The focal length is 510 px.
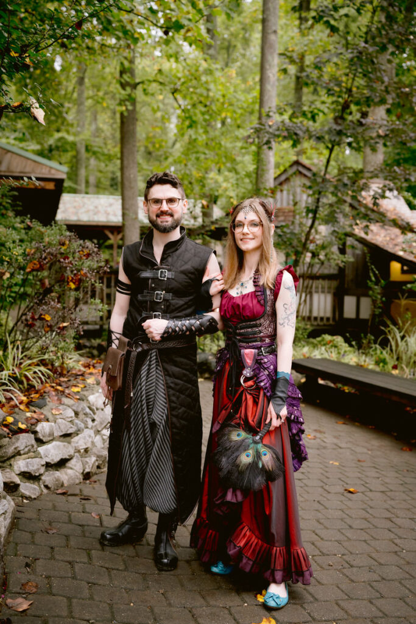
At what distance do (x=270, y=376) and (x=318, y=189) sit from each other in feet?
21.8

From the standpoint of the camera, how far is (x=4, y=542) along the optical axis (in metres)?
2.83

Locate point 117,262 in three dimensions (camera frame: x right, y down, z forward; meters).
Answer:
(-3.06, -1.66, 17.34)

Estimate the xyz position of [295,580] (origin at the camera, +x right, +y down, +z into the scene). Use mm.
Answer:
(460, 1408, 2684)

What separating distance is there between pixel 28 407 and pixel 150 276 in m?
1.80

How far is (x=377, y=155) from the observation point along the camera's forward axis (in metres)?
15.8

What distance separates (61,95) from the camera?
15.0m

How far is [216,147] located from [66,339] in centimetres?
1017

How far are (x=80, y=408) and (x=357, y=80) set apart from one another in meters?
7.61

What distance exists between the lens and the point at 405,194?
1010cm

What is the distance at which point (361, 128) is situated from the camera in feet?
26.5

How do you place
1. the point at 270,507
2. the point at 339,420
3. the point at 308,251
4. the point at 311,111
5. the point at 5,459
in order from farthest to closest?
the point at 308,251, the point at 311,111, the point at 339,420, the point at 5,459, the point at 270,507

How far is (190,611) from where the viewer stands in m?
2.60

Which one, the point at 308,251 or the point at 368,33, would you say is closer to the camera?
the point at 368,33

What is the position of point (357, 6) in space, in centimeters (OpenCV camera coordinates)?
(235, -480, 804)

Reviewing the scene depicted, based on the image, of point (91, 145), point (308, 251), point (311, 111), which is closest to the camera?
point (311, 111)

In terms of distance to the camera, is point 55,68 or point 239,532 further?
point 55,68

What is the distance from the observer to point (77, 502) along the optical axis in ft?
12.5

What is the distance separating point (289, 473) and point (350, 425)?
4.21m

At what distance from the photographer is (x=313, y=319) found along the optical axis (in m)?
13.9

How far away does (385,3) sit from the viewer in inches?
317

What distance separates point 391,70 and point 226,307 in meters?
9.94

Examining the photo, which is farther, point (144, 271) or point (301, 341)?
point (301, 341)
